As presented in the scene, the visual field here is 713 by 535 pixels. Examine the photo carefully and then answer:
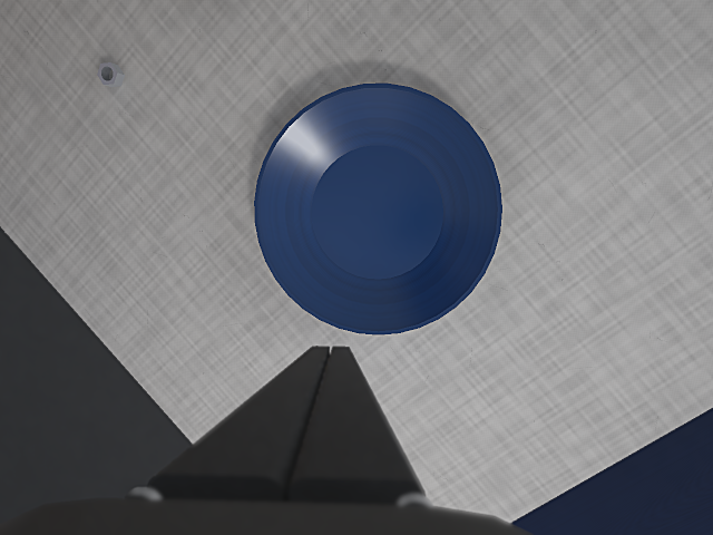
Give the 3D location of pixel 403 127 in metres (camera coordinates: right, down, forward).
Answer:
(0.034, -0.100, 0.301)

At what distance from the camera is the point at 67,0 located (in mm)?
339

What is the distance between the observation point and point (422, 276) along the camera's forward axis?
0.32 metres

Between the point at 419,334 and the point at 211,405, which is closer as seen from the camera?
the point at 419,334

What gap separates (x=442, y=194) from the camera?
0.31 metres

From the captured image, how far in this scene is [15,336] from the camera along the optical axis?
1424mm

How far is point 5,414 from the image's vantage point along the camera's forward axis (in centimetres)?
149.6

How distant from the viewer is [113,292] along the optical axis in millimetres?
382

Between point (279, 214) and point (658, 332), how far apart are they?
293 millimetres

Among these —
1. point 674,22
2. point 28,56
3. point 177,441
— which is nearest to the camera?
point 674,22

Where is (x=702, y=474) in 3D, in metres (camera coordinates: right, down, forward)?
(0.437, 0.261, 0.535)

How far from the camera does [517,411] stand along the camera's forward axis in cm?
33.6

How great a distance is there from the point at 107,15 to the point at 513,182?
0.34 metres

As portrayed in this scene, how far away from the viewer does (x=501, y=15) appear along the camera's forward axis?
0.29m

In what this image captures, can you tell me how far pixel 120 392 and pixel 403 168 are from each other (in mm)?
1432

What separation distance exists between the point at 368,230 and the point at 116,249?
0.23m

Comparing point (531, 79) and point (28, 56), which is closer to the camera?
point (531, 79)
